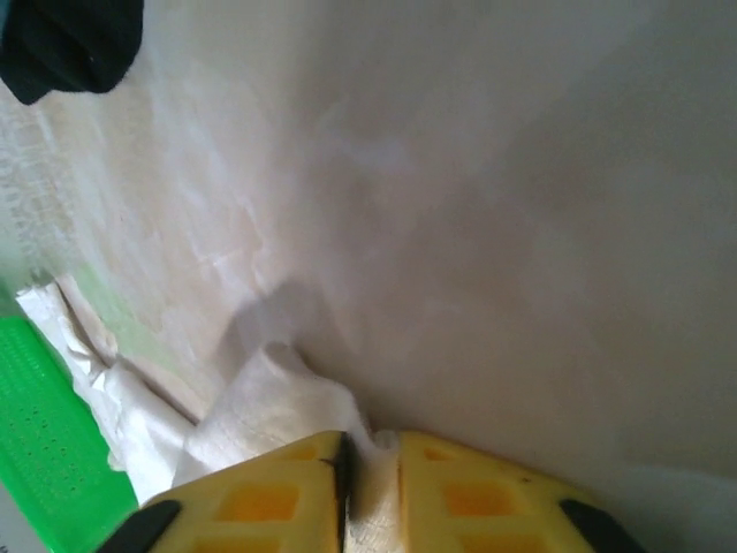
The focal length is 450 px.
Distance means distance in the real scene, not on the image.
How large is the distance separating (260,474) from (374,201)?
0.047 metres

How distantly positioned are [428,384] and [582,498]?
0.029 metres

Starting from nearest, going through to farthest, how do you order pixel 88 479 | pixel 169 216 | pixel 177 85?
pixel 177 85, pixel 169 216, pixel 88 479

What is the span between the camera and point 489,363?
0.223 ft

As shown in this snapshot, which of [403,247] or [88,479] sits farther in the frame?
[88,479]

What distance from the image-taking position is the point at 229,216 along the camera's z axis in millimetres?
101

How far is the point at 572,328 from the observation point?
0.056 metres

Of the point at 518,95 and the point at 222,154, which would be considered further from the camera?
the point at 222,154

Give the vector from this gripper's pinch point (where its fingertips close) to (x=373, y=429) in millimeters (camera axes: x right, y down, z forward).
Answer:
(0, -3, 4)

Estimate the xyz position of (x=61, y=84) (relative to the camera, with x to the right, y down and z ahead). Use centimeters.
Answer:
(-7.2, -4.6, 10.5)

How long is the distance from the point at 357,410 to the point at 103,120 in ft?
0.351

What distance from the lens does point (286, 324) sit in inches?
4.17

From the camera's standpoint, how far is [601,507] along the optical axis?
66mm

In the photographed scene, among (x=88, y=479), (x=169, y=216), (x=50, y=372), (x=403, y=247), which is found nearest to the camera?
(x=403, y=247)

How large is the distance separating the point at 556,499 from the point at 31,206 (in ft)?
0.950

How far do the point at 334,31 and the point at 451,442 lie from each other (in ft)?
0.229

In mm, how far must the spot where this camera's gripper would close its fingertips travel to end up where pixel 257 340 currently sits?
46

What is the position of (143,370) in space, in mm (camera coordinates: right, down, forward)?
(-117, 46, 234)

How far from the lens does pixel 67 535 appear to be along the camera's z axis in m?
0.483

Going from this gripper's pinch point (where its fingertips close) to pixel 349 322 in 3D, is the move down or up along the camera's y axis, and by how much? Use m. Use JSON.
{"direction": "up", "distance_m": 0.027}

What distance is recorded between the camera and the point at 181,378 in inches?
7.55

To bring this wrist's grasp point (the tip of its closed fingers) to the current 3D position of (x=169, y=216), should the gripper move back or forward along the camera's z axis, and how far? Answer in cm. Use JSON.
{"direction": "forward", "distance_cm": 3.1}

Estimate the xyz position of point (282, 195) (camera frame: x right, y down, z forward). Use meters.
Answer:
(-0.016, -0.016, 0.084)

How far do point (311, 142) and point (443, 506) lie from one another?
0.058 m

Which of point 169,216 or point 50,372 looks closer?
point 169,216

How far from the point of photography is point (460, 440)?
0.081 m

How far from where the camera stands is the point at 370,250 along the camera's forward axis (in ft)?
0.245
